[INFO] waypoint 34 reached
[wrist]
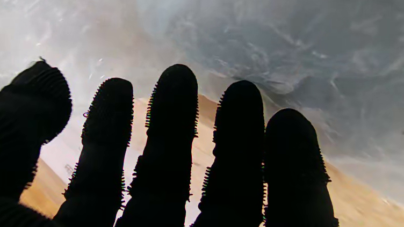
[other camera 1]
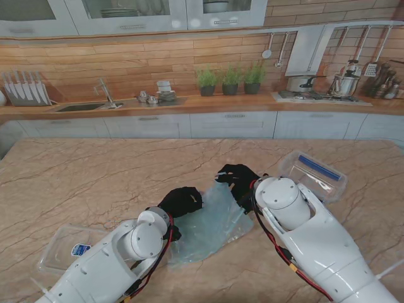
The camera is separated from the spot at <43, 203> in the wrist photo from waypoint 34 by 44.5 cm.
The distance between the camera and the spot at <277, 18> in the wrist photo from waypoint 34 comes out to 9.6 cm.
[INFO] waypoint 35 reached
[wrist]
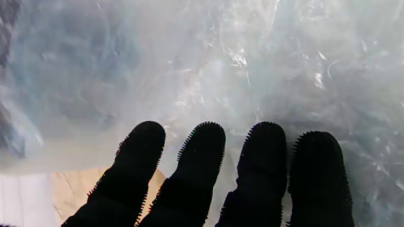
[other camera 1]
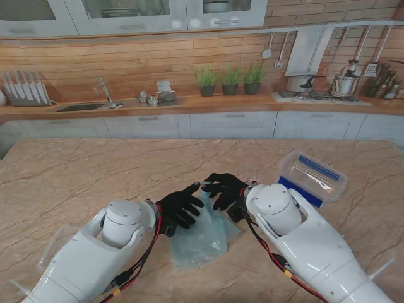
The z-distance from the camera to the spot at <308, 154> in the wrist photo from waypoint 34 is 11.8 cm.
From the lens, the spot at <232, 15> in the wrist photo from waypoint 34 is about 10.5 cm away.
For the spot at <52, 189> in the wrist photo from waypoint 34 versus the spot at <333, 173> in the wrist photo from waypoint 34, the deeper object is the spot at <52, 189> in the wrist photo from waypoint 34.
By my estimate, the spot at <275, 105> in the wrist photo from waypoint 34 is 13.0 cm from the camera.
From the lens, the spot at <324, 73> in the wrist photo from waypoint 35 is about 12.8 cm away.
